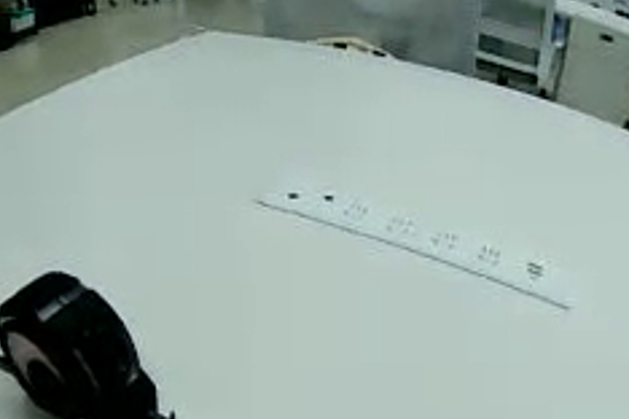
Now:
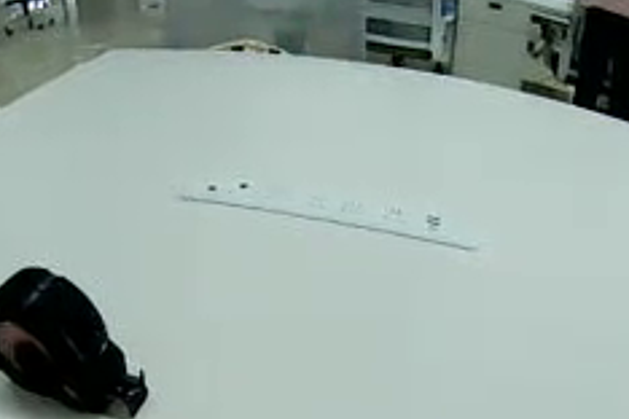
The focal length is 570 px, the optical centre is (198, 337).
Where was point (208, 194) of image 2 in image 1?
[287, 202]
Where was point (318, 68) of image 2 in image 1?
[420, 77]
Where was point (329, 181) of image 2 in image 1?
[422, 206]
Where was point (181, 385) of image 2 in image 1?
out of view
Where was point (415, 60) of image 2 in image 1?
[520, 83]
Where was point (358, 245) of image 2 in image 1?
[446, 288]
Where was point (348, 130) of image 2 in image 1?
[449, 150]
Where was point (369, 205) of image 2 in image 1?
[463, 241]
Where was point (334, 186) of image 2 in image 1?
[427, 213]
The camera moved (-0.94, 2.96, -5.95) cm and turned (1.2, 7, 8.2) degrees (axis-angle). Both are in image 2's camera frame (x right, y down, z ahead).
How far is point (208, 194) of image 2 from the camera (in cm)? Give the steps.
Same point in image 1: (287, 202)
Lens distortion: small
With the camera's turn undone = (287, 202) rotated by (-1.2, -7, -8.2) degrees = (198, 210)
Disparity in y = 210 − 194 = 16 px
Pixels from centre = 210 − 337 = -127 px
Depth = (focal length × move down − pixels from centre × move ahead) ÷ disparity = (570 × 2.96 − (-127) × (-5.95)) ÷ 16 = (1687.2 − 755.65) ÷ 16 = 931.55 ÷ 16 = 58.2 cm
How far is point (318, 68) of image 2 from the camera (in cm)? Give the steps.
Same point in image 1: (420, 77)
Lens distortion: too large to triangulate
Estimated depth ≈ 93.7 cm
